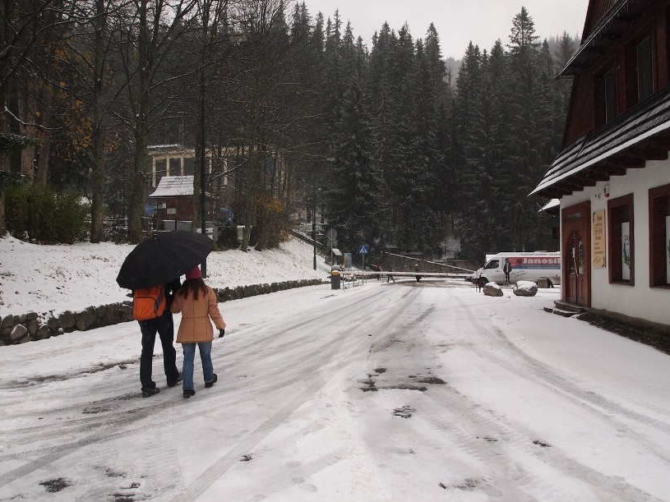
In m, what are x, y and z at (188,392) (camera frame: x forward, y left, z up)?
(6.19, 1.84, -1.78)

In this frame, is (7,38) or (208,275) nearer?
(7,38)

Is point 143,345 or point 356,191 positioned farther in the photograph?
point 356,191

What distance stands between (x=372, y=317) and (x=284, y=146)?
20677 millimetres

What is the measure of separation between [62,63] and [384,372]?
67.1 ft

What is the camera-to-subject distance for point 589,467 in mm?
4074

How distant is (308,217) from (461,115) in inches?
902

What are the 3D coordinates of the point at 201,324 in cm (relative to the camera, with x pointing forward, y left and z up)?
(630, 171, -94)

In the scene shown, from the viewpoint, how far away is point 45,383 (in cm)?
694

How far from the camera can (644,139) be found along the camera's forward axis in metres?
8.37

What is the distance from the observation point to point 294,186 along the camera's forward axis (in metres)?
45.9

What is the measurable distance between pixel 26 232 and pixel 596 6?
17.8m

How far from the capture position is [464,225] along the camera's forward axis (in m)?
56.1

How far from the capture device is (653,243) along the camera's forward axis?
400 inches

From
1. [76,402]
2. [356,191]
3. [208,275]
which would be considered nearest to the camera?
[76,402]

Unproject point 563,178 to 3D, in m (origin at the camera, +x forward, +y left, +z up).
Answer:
(12.57, -5.83, 1.85)

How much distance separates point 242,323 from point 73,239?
6.89 metres

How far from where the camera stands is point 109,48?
17674 millimetres

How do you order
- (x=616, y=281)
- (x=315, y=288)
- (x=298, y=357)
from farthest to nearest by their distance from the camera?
(x=315, y=288) → (x=616, y=281) → (x=298, y=357)

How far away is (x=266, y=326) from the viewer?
12.4 meters

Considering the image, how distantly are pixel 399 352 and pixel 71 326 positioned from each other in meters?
7.35

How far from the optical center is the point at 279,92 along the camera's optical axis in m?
31.3

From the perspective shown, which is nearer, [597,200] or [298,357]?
[298,357]
